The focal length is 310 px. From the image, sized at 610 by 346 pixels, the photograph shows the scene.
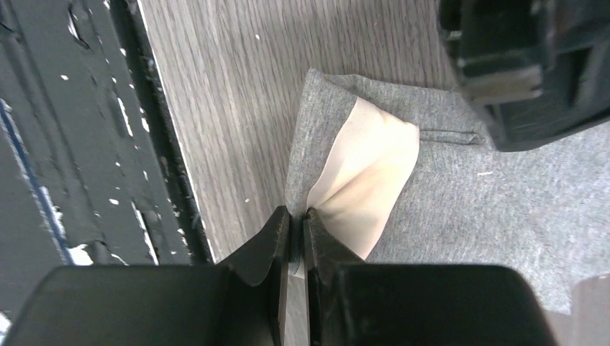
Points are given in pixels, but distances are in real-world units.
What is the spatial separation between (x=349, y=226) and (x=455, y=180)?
57 millimetres

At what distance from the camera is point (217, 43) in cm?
13.7

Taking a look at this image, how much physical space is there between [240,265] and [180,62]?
10.2cm

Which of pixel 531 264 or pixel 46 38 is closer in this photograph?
pixel 46 38

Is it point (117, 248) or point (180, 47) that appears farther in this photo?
point (117, 248)

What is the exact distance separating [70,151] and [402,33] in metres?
0.162

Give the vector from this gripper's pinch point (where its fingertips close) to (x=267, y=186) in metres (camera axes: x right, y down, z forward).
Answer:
(-0.014, -0.013, 0.005)

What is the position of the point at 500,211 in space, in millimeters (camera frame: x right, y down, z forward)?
(101, 18, 157)

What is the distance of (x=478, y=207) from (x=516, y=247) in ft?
0.111

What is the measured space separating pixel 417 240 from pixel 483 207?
0.037 metres

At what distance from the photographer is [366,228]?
0.491ft

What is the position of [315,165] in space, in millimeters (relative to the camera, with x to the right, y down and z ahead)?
(7, -5, 143)

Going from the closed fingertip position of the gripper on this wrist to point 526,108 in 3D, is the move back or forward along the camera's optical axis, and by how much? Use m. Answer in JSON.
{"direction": "back", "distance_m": 0.057}

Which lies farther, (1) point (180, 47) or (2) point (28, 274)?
(2) point (28, 274)

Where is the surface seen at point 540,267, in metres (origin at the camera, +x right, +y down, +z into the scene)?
(0.130, 0.049, 0.167)

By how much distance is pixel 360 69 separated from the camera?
142 mm

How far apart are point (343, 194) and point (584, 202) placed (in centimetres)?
12.6

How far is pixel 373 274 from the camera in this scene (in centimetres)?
3.4

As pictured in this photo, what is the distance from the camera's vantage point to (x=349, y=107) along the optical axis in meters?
0.139

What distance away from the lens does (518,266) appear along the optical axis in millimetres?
166

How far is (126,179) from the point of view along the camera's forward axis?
0.149 m

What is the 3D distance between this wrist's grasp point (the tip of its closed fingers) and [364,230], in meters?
0.034

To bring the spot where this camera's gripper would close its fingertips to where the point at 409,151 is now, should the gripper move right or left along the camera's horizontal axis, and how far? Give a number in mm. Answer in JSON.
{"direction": "right", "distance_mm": 53}

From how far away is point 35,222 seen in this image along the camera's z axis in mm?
150

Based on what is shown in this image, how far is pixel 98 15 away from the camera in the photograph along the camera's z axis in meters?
0.131
